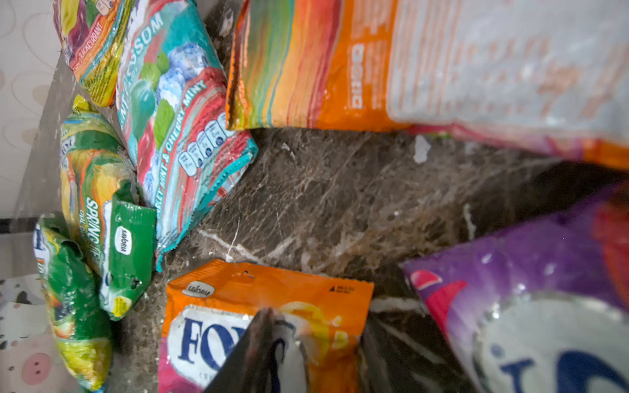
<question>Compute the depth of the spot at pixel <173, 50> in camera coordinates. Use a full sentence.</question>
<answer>The distance between the lens and the spot at pixel <173, 50> is 12.1 cm.</answer>
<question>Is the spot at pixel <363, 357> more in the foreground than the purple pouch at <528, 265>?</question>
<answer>No</answer>
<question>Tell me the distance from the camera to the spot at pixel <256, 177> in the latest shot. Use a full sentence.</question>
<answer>The spot at pixel <256, 177> in the latest shot sits 13.1 cm from the camera.</answer>
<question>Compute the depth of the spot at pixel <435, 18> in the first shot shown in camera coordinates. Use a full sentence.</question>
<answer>The spot at pixel <435, 18> in the first shot shown appears at a camera distance of 5.3 cm.</answer>
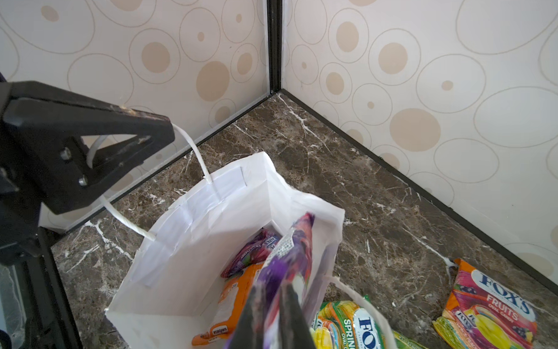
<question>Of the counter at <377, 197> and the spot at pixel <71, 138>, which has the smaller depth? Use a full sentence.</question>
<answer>Checking the counter at <377, 197> against the spot at pixel <71, 138>, the one with less depth is the spot at pixel <71, 138>.</answer>
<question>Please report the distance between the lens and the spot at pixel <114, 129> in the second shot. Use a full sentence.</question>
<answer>Along the camera's viewing axis, the spot at pixel <114, 129> in the second shot is 13.0 cm out.</answer>
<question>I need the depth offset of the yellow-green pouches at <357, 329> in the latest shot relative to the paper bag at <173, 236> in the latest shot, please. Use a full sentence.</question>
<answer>Behind the paper bag at <173, 236> in the latest shot, at a greater camera distance, sits the yellow-green pouches at <357, 329> in the latest shot, by 12.4 cm.</answer>
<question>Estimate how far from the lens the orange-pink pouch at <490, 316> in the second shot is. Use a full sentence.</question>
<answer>The image puts the orange-pink pouch at <490, 316> in the second shot at a depth of 36.1 cm.</answer>
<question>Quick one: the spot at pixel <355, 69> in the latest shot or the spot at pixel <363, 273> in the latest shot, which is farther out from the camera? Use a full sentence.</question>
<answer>Depth comparison of the spot at pixel <363, 273> in the latest shot and the spot at pixel <355, 69> in the latest shot: the farther is the spot at pixel <355, 69> in the latest shot.</answer>
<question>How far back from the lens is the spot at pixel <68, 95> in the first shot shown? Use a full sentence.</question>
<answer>Relative to the camera, the spot at pixel <68, 95> in the first shot shown sits at a depth of 32.8 cm.</answer>
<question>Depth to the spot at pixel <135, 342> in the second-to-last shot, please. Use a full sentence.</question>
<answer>The image puts the spot at pixel <135, 342> in the second-to-last shot at a depth of 20.5 cm.</answer>
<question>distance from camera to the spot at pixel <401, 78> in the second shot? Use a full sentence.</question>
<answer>The distance from the camera to the spot at pixel <401, 78> in the second shot is 44.5 cm.</answer>
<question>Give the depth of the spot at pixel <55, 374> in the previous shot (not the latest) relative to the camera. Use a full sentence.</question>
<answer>The image puts the spot at pixel <55, 374> in the previous shot (not the latest) at a depth of 24.2 cm.</answer>
